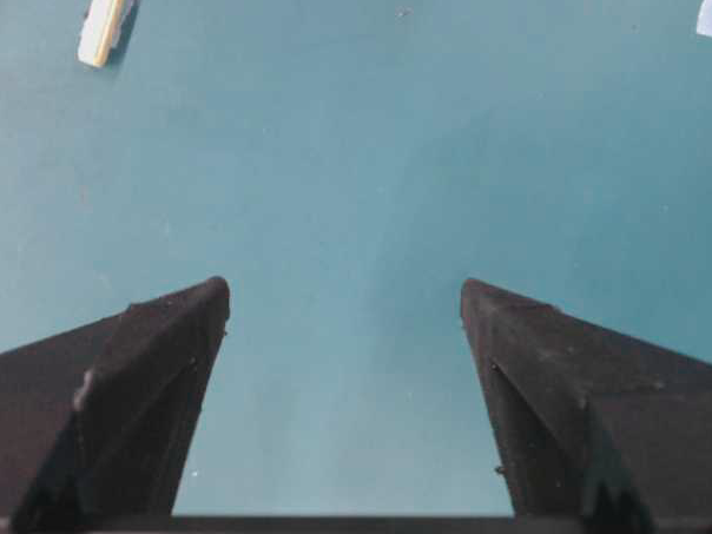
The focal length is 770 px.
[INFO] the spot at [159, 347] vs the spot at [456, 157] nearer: the spot at [159, 347]
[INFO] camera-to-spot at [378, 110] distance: 22.1 centimeters
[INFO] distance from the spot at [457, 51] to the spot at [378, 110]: 2.9 centimeters
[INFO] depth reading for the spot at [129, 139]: 21.2 centimeters
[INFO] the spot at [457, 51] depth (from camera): 22.3 centimeters
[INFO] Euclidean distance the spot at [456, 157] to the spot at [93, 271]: 10.9 centimeters
